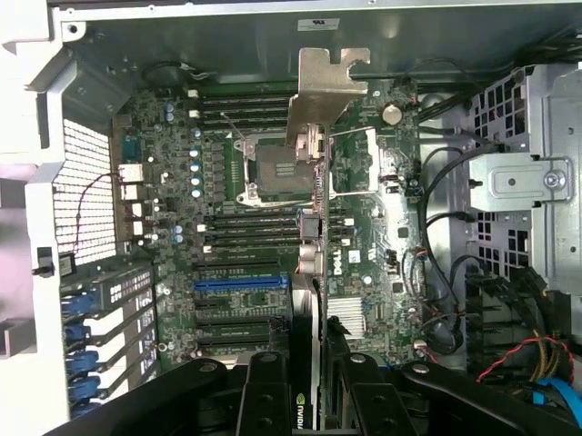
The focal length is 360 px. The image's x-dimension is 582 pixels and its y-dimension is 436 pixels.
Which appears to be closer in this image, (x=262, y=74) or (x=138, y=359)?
(x=138, y=359)

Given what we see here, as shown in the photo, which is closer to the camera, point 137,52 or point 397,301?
point 137,52

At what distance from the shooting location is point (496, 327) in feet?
1.007

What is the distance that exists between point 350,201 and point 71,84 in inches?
10.21

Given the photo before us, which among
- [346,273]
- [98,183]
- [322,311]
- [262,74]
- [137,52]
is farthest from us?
[346,273]

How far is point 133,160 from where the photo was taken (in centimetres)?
36.1

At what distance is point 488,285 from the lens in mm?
305

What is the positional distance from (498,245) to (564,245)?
5.7 cm

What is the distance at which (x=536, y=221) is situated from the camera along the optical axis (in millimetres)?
299

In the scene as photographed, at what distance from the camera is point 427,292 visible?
1.257ft

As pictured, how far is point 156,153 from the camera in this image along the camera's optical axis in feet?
1.211

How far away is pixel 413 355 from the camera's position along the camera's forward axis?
0.382 m

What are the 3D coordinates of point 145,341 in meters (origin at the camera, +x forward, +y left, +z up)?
(0.349, 0.141, -0.118)

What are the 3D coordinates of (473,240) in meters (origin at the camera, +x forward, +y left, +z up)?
(0.390, -0.200, -0.020)

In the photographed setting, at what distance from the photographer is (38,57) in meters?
0.221

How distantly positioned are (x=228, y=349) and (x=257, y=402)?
12.43 inches

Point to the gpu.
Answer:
(314, 263)

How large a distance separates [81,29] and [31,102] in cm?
6.0
